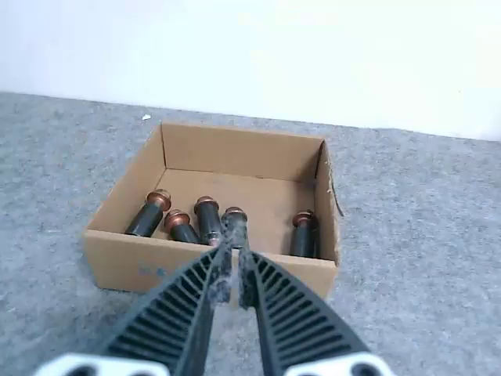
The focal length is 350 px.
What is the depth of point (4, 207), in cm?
29.6
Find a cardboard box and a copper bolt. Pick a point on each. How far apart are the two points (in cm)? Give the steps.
Cardboard box: pixel (274, 175), depth ~ 34.7 cm
Copper bolt: pixel (160, 197), depth ~ 29.1 cm
Gap in the image plane ~ 9.8 cm
Depth gap = 34.7 - 29.1 = 5.6 cm
Distance = sqrt(gap in the image plane**2 + depth gap**2) = sqrt(9.8**2 + 5.6**2) = 11.3 cm
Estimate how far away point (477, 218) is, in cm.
32.5
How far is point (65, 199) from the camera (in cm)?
31.0
